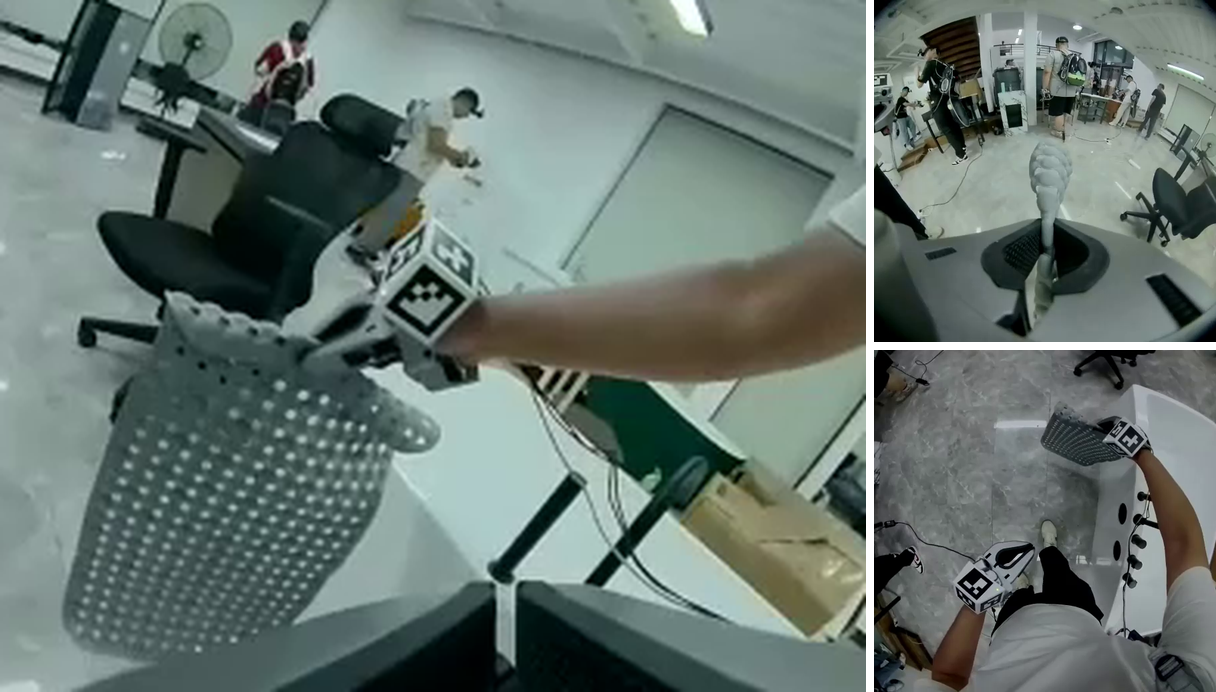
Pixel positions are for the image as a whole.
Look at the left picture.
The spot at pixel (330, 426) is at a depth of 0.50 meters.
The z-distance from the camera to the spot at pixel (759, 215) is 2.95 meters.
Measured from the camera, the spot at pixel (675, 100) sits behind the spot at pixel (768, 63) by 0.90 meters.
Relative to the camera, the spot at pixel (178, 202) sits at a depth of 2.05 meters.
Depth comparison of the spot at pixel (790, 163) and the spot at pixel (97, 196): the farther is the spot at pixel (790, 163).
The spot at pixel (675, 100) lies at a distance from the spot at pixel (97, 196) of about 4.25 meters.
